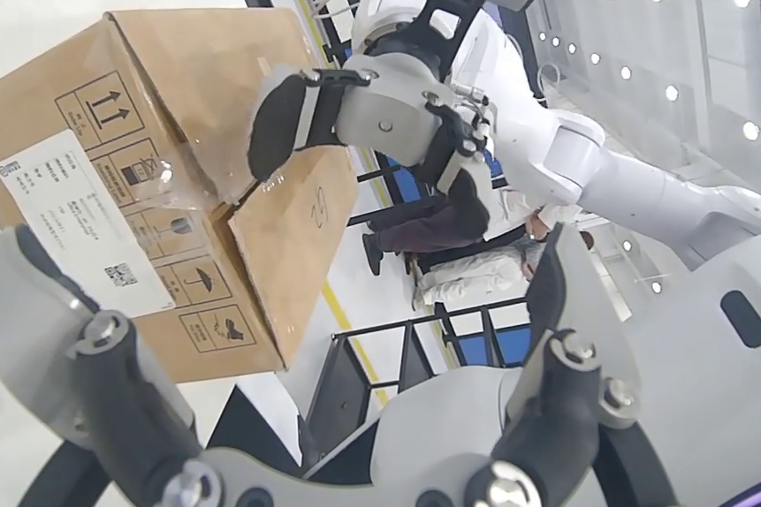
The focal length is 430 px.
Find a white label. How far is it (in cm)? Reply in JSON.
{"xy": [51, 179], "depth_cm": 25.5}
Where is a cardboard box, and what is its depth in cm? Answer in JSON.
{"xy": [114, 140], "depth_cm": 23.6}
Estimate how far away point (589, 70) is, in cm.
563.4
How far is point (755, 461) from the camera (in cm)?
31.4
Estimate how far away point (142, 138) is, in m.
0.232
